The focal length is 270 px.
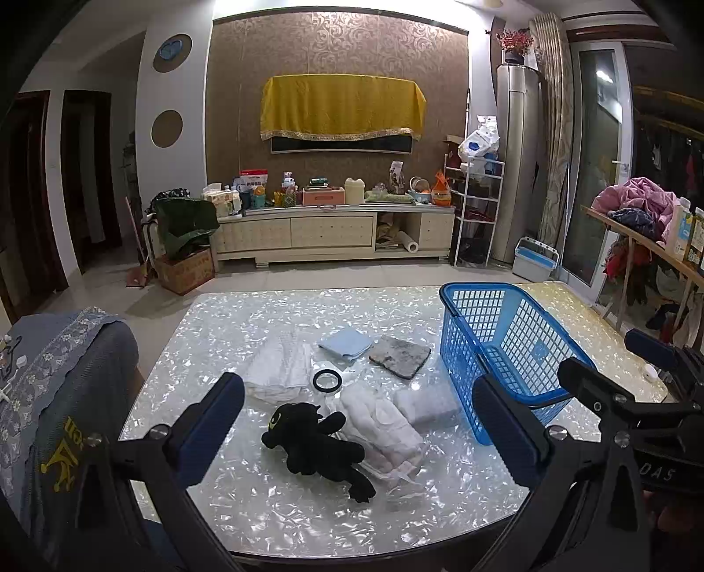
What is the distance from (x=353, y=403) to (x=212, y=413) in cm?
29.9

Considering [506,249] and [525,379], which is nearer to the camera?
[525,379]

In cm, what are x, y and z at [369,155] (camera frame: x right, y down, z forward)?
(10.2, -100.3, 175.9)

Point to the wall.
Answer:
(339,57)

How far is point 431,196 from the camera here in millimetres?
1723

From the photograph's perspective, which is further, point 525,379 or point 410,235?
point 410,235

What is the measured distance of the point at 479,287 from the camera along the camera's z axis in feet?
1.420

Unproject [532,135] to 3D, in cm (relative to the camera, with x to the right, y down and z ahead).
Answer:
(133.8, -119.7, 144.1)

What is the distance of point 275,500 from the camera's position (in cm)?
23.9

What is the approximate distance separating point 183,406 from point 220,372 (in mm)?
95

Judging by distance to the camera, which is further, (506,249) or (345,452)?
(506,249)

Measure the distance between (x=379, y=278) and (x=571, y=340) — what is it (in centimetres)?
140.1

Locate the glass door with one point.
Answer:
(598, 167)

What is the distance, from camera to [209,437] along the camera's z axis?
0.242ft

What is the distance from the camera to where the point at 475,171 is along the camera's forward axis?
1.566 metres

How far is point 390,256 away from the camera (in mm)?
1844

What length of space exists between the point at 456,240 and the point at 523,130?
3.424 feet

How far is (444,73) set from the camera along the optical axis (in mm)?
1478

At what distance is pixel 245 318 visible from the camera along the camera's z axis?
0.555 meters

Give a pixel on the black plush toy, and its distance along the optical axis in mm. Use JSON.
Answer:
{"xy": [317, 445], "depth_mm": 272}
